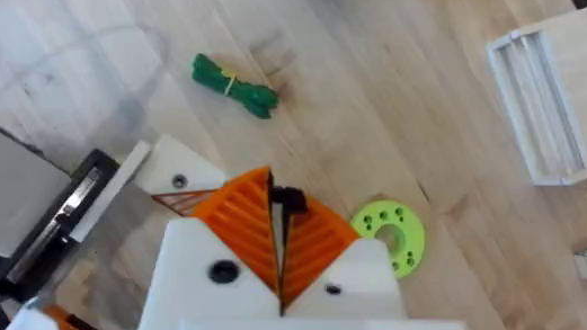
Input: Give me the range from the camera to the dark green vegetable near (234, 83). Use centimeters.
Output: Somewhere near 43.8 centimeters.
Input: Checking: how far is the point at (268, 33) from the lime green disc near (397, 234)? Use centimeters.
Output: Straight line: 27.4 centimeters.
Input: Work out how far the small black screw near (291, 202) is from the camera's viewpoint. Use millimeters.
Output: The small black screw near (291, 202) sits about 181 millimeters away.
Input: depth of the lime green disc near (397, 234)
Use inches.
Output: Depth: 18.9 inches.
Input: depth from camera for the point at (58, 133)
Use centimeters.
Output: It's roughly 42.0 centimeters from the lens.
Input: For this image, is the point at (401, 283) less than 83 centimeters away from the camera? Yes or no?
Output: yes
